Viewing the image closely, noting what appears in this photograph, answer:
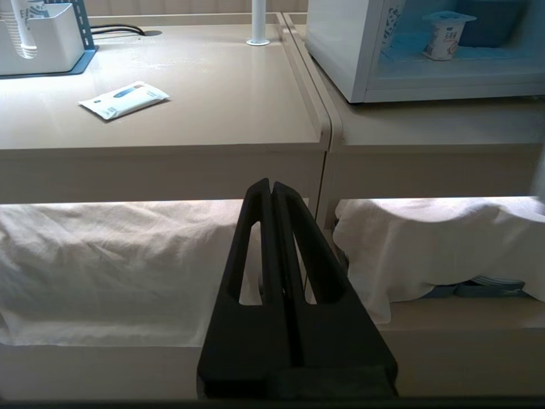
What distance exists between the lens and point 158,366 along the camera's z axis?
2.879 feet

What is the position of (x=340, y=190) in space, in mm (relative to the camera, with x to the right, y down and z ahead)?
(103, -22, 589)

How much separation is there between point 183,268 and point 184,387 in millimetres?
382

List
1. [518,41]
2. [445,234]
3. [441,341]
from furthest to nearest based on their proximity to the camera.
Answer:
1. [441,341]
2. [445,234]
3. [518,41]

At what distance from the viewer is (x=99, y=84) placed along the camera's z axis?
67.1cm

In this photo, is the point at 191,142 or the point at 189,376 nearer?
the point at 191,142

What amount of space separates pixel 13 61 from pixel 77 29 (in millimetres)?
160

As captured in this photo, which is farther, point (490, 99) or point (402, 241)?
point (402, 241)

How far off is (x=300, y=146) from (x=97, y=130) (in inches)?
11.75

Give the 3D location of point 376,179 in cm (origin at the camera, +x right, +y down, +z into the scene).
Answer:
(15.4, -3.8, 57.5)

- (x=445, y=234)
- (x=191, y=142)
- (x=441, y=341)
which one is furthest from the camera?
(x=441, y=341)

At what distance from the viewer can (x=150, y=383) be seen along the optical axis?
0.935 m

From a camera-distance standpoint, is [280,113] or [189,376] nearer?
[280,113]

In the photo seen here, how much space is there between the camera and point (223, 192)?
1.857ft

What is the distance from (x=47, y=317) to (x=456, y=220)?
3.073 ft

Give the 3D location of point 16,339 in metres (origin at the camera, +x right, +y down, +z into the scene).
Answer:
(-0.585, 0.310, 0.788)

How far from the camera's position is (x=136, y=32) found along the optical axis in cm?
95.8

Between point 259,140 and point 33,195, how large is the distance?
35.4cm

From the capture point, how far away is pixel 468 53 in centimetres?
68.3

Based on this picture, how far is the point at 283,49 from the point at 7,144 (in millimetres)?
607

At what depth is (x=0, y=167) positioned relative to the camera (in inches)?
19.61

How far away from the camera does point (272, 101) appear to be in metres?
0.627

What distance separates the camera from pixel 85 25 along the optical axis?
793mm
